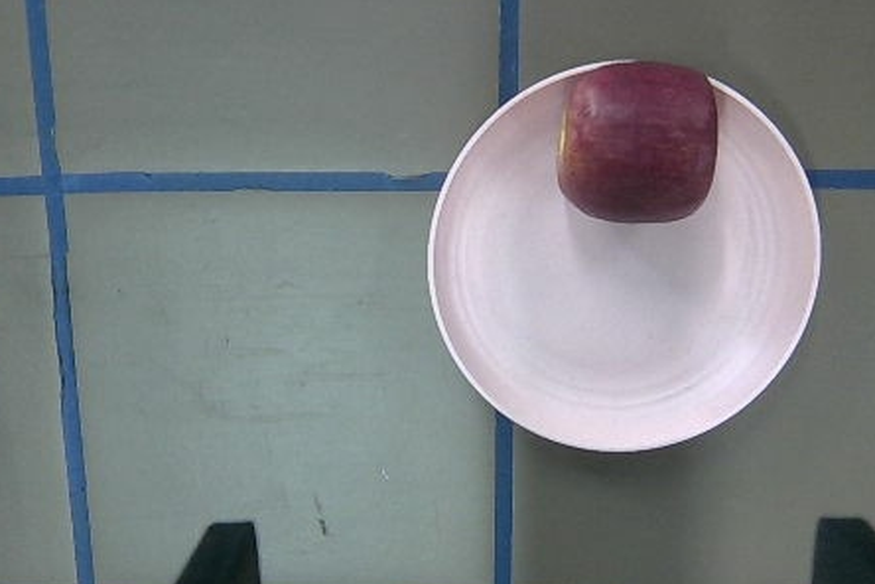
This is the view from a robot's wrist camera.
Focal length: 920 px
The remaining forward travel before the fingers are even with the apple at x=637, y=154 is 25.8 cm.
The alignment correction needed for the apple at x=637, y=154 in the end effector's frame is 5.6 cm right and 5.9 cm up.
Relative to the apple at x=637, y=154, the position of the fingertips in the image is lower.
